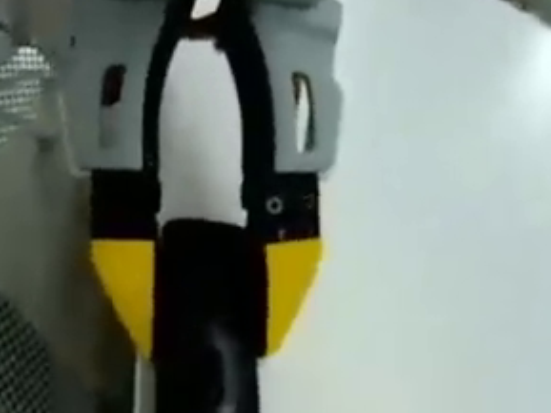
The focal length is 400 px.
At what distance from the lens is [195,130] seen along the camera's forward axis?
0.221 m

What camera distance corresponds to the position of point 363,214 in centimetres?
21.5

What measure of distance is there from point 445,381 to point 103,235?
0.164m

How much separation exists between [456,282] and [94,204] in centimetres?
18.5

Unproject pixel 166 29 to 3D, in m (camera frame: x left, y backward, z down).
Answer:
(0.032, -0.116, -0.057)

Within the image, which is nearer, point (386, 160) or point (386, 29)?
point (386, 160)

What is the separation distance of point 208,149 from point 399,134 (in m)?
0.133

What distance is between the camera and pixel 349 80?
0.291m

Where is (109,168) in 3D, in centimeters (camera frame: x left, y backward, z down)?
(4.8, -11.2, -1.2)

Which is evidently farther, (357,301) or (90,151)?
(357,301)

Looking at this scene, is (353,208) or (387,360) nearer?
(387,360)

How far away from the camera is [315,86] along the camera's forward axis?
129 mm

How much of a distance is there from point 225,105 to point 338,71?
0.344 feet

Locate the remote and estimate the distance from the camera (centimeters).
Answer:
[208,360], 12.6 centimeters

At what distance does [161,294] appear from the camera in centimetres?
13.4

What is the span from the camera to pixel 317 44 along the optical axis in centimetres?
12.6

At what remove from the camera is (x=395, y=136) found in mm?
265

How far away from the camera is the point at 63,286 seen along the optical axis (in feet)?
0.484
